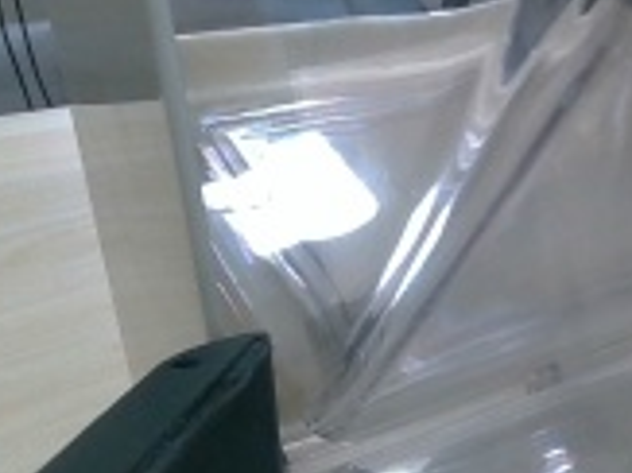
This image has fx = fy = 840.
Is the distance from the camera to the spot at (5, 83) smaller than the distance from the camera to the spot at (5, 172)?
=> nope
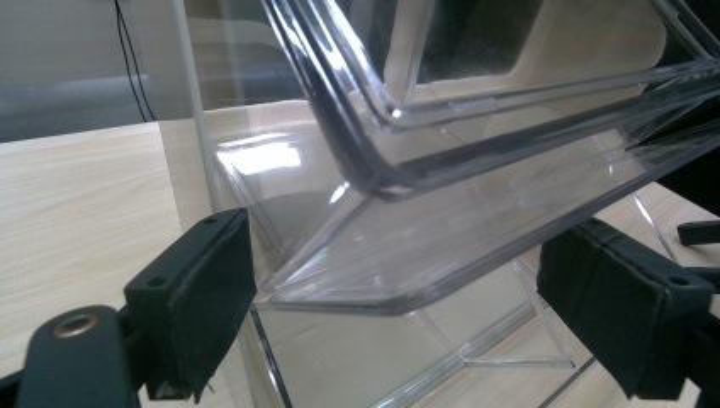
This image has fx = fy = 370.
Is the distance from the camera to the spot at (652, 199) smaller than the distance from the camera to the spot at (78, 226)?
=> nope
